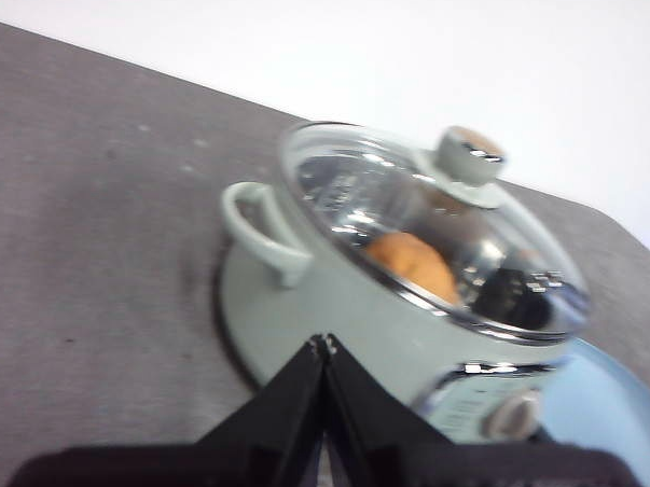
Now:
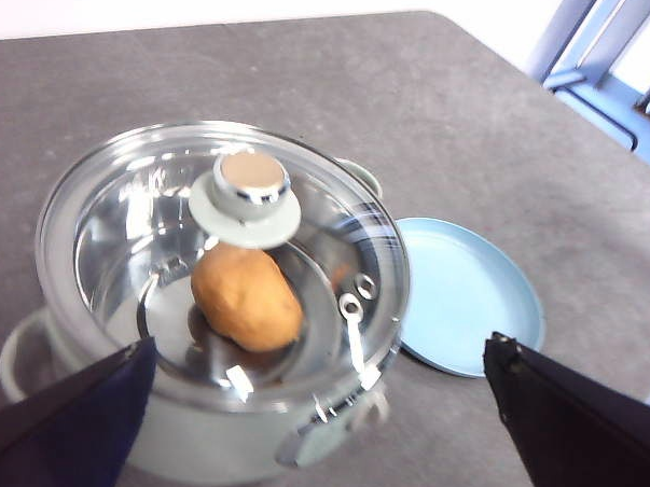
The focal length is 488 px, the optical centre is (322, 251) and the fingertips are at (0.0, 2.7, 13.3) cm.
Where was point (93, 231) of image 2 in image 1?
[307, 174]
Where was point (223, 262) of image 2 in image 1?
[400, 241]
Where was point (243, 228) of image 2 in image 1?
[452, 182]
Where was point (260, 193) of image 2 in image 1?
[482, 153]
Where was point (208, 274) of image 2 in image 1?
[384, 244]
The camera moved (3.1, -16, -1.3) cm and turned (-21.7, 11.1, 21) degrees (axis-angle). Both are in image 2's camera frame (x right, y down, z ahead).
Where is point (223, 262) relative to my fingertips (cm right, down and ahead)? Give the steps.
Same point in image 1: (400, 241)
Lens distortion: small
With the camera's turn undone = (400, 241) rotated by (21.7, -11.1, -21) degrees = (263, 37)
Shift in y = 37 - 262 = -225 px
Pixels from centre = 37 - 251 = -214 px
Depth = (focal length · move down - pixels from centre · move ahead) / shift = (488 · (-16) - (-214) · (-1.3)) / (-225) = (-7808 - 278.2) / (-225) = -8086.2 / (-225) = 35.9 cm
Right of the camera = (x - centre x) · depth / focal length = (223 - 322) · 35.9 / 488 = -7.3 cm
Down from the camera = (y - centre y) · depth / focal length = (262 - 251) · 35.9 / 488 = 0.8 cm
From the fingertips = (right, down, depth) - fingertips = (-7.3, 0.8, 35.9) - (0.0, 2.7, 13.3) = (-7.3, -1.9, 22.6) cm
Between the fingers? no
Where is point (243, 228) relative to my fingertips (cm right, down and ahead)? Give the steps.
Same point in image 1: (452, 182)
Lens distortion: small
With the camera's turn undone = (452, 182) rotated by (21.7, -11.1, -21) degrees = (294, -51)
Shift in y = -51 - 228 = -279 px
Pixels from centre = -51 - 251 = -302 px
Depth = (focal length · move down - pixels from centre · move ahead) / shift = (488 · (-16) - (-302) · (-1.3)) / (-279) = (-7808 - 392.6) / (-279) = -8200.6 / (-279) = 29.4 cm
Right of the camera = (x - centre x) · depth / focal length = (243 - 322) · 29.4 / 488 = -4.8 cm
Down from the camera = (y - centre y) · depth / focal length = (228 - 251) · 29.4 / 488 = -1.4 cm
From the fingertips = (right, down, depth) - fingertips = (-4.8, -1.4, 29.4) - (0.0, 2.7, 13.3) = (-4.8, -4.1, 16.1) cm
Between the fingers? no
